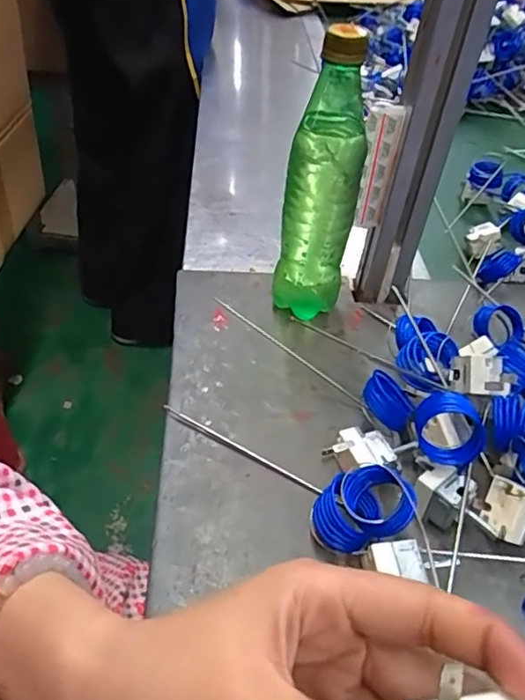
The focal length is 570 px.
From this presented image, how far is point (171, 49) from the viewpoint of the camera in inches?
40.05

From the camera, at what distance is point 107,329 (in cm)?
166.3

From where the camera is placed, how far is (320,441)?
1.430 ft

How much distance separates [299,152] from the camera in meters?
0.424

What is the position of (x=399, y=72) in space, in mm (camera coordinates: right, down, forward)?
(226, -458, 924)

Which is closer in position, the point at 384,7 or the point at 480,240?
the point at 480,240

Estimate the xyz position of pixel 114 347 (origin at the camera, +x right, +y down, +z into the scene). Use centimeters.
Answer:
(-42.8, -0.9, 165.5)

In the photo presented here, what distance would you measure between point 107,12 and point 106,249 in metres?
0.631

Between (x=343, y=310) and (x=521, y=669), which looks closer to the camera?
(x=521, y=669)

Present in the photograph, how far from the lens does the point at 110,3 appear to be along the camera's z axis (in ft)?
3.238

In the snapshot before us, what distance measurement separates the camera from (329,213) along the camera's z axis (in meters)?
0.444

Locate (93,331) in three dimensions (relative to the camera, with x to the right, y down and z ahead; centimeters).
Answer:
(-49.1, -5.5, 167.3)

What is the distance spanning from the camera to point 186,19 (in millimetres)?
994

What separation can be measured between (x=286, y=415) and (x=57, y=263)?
1440 mm

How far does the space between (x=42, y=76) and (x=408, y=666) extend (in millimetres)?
1632

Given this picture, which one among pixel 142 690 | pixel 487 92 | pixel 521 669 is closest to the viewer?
pixel 521 669

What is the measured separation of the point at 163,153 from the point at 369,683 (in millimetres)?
1111

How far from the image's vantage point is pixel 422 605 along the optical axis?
171mm

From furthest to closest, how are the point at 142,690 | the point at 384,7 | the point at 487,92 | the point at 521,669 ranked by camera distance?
the point at 384,7, the point at 487,92, the point at 142,690, the point at 521,669

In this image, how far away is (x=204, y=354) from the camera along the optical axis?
1.617ft

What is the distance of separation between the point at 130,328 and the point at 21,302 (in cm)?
38.8

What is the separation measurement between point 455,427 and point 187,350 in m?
0.228
